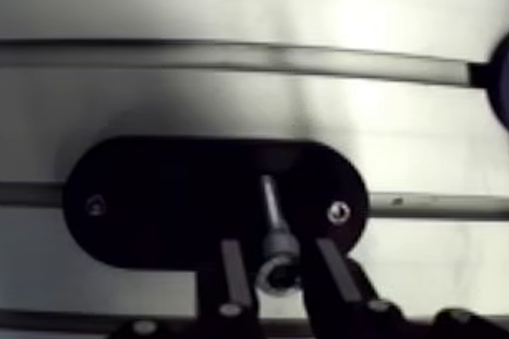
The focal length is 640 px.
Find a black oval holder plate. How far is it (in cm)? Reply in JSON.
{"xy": [162, 193], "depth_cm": 20.8}
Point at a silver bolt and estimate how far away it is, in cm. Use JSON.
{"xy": [336, 211], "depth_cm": 21.2}
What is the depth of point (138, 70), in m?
0.21
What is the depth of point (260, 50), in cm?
21.1
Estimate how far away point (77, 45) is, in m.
0.21
